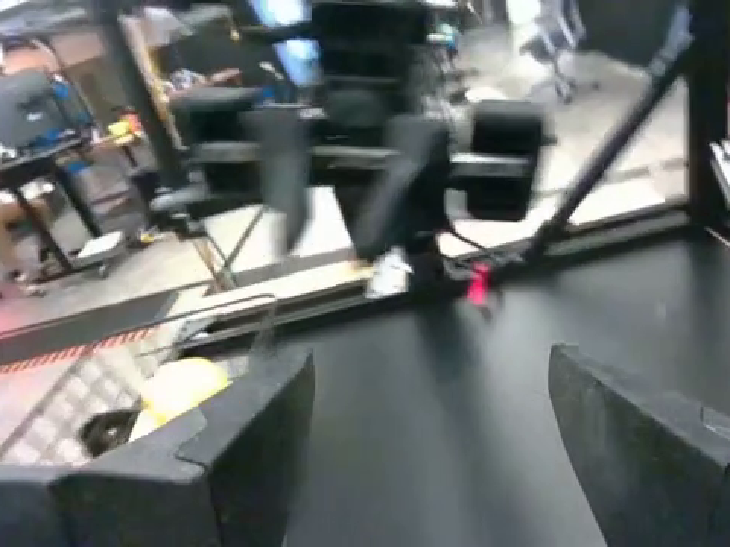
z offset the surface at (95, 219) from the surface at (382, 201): 4.43 meters
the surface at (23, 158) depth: 3.57 meters
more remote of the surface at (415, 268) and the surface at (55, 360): the surface at (55, 360)
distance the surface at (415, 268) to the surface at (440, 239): 0.08 meters
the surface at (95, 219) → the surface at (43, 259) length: 0.54 meters
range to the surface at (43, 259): 4.43 meters
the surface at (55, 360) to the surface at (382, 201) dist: 3.45 meters
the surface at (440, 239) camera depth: 0.72 meters
